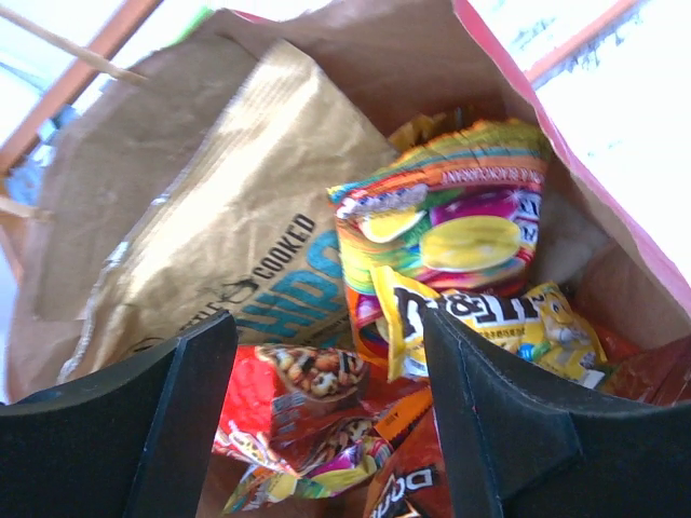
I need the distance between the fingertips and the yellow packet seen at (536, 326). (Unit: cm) 8.8 cm
